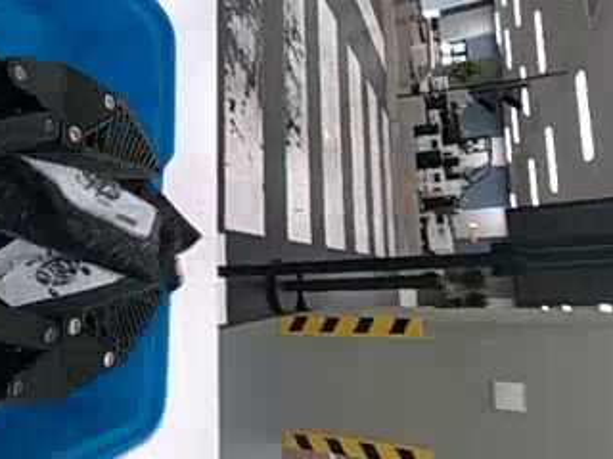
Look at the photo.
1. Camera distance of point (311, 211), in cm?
Roughly 301.3 cm.
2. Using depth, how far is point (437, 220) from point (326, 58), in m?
Roughly 6.404 m.
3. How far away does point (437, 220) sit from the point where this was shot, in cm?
Roughly 918.6 cm.
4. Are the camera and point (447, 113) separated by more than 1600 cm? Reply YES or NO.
NO.
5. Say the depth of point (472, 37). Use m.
Roughly 8.739 m.
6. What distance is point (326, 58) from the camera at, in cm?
Roughly 351.6 cm.
